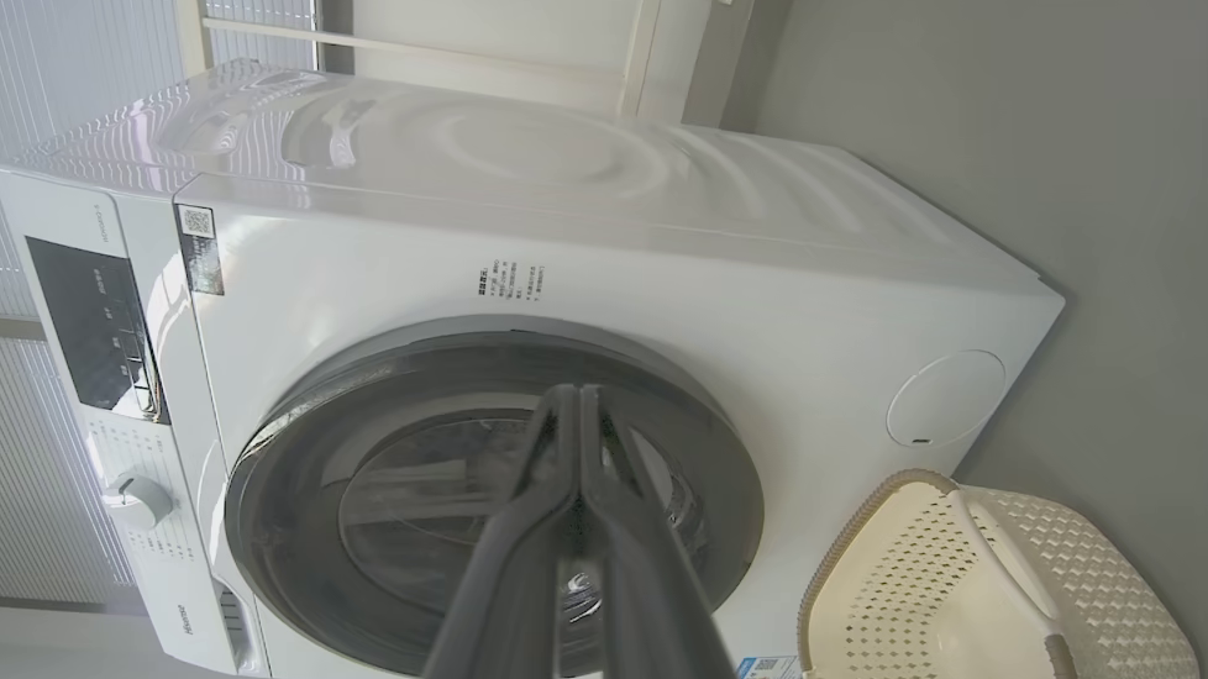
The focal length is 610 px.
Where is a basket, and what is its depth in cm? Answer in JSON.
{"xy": [993, 641], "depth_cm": 55.5}
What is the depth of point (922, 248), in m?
0.548
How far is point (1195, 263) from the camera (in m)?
0.413
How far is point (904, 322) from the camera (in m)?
0.487
